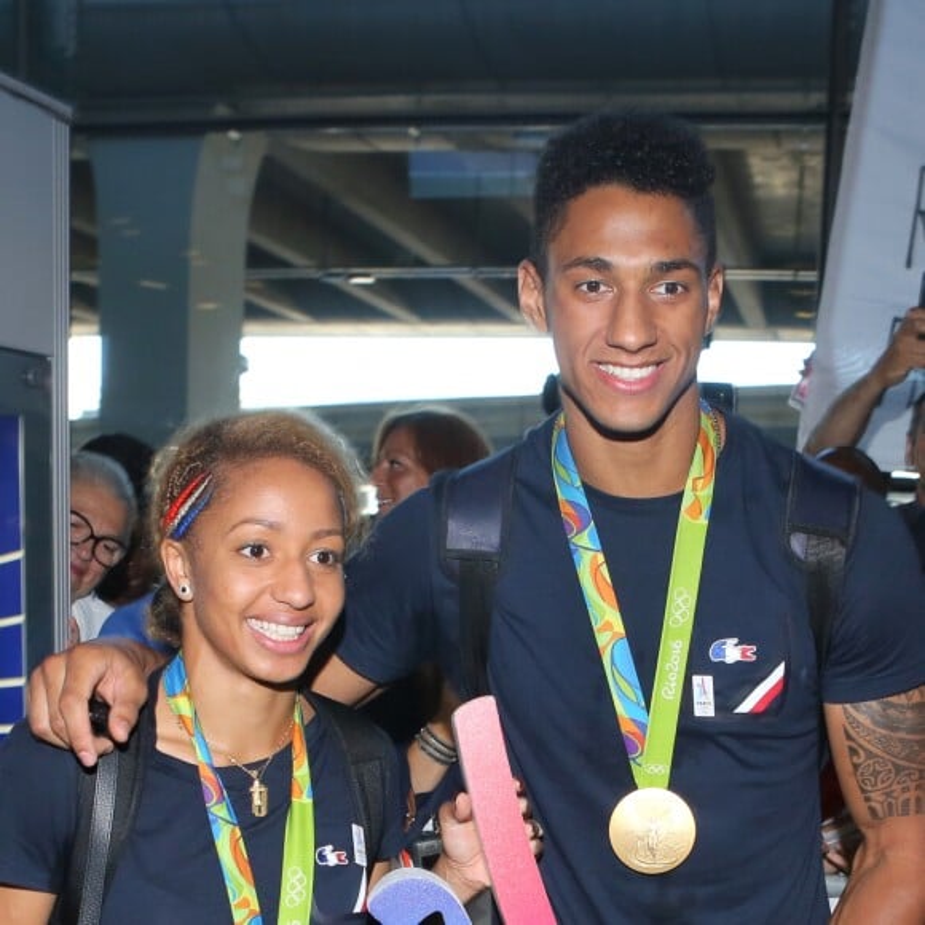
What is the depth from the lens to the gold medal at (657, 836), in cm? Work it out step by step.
Edge pixels: (607, 830), (696, 830)
Real size across the view: about 12.8 cm
Apparent size = 696 - 607 = 89 px
Focal length: about 1620 px
Depth = focal length * real size / apparent size = 1620 * 12.8 / 89 = 233.0 cm
